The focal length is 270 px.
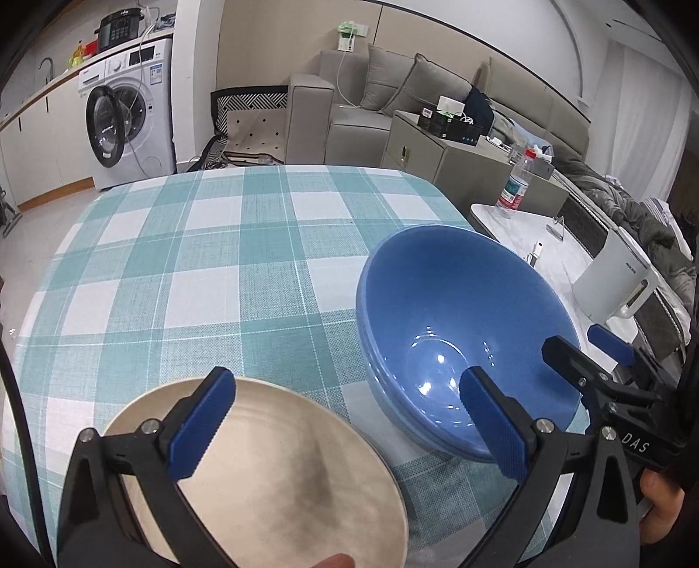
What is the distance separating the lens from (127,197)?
1.058 ft

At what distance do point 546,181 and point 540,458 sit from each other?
1086 mm

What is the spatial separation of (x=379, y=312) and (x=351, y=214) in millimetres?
230

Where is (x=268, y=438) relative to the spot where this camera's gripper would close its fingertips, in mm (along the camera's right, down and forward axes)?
(-53, 65, 25)

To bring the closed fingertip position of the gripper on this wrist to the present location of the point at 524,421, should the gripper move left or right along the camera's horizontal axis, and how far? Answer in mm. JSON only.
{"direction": "right", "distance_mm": 57}

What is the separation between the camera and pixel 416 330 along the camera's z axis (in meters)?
0.210

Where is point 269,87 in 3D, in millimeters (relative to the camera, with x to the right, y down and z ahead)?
(-526, -1368, 1370)

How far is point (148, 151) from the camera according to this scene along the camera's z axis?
1018 millimetres

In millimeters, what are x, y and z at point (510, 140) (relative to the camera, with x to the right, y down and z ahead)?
(945, -871, 1164)

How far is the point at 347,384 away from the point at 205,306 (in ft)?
0.490

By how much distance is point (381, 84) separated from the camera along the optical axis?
1257 millimetres

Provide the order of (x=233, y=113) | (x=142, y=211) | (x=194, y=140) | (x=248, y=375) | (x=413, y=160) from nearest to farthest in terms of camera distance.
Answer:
(x=248, y=375), (x=142, y=211), (x=413, y=160), (x=194, y=140), (x=233, y=113)

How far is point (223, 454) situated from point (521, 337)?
0.792ft

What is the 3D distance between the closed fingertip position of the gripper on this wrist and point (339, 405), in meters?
0.082

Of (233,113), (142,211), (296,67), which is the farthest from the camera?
(233,113)

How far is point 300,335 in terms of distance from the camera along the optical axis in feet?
0.747

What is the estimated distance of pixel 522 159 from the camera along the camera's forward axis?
0.575 metres

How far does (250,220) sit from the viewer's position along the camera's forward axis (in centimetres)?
32.2

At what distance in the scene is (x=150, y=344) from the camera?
0.188m

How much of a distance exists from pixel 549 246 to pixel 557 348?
74.7cm

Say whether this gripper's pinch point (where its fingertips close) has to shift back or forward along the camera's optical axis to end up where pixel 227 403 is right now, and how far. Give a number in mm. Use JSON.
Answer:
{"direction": "back", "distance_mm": 34}

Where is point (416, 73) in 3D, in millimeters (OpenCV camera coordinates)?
(362, -1143, 1031)

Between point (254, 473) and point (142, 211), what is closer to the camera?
point (254, 473)

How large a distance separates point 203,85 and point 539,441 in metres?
1.800

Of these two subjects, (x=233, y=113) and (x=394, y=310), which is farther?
(x=233, y=113)

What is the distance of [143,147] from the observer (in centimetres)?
98.7

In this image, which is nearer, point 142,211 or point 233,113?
point 142,211
